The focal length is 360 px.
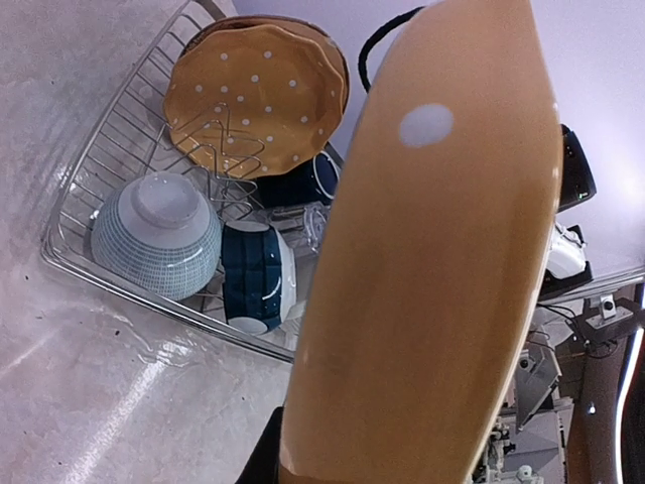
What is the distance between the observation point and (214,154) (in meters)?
0.399

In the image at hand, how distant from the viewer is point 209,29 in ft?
0.966

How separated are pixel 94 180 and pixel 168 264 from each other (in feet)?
0.454

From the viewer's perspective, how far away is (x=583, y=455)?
355.2cm

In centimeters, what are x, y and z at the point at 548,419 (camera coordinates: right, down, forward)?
(223.3, 175.7, 273.7)

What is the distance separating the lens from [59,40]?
0.250 m

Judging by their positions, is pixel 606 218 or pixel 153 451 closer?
pixel 153 451

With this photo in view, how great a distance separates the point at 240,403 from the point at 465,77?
41.4 centimetres

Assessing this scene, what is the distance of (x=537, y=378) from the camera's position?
0.780 metres

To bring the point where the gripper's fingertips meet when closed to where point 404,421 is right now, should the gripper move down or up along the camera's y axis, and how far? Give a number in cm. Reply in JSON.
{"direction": "up", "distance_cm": 2.0}

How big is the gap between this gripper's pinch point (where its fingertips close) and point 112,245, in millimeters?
199

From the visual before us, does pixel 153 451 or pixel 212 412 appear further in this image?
pixel 212 412

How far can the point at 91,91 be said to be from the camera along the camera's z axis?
0.286 m

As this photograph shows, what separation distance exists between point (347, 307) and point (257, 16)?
0.328 m

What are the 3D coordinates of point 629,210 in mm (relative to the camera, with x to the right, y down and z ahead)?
(681, -72, 586)

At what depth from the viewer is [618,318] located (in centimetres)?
64.9

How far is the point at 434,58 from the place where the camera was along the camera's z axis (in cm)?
6.4

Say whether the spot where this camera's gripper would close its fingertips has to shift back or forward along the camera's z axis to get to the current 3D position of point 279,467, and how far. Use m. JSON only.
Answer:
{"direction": "back", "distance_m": 0.032}

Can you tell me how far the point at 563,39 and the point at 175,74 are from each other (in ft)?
2.089

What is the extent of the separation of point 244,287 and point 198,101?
0.209m

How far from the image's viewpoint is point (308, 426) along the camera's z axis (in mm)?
61

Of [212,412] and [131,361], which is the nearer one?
[131,361]

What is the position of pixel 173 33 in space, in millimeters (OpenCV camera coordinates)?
(-195, -272, 382)

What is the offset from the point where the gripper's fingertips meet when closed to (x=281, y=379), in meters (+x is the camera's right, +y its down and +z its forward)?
(-0.059, 0.138, 0.372)

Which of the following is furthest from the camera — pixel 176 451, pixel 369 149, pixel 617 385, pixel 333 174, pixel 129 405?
pixel 617 385

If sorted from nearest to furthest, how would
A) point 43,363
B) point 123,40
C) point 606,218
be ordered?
point 43,363 < point 123,40 < point 606,218

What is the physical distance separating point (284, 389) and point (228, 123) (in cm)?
35.5
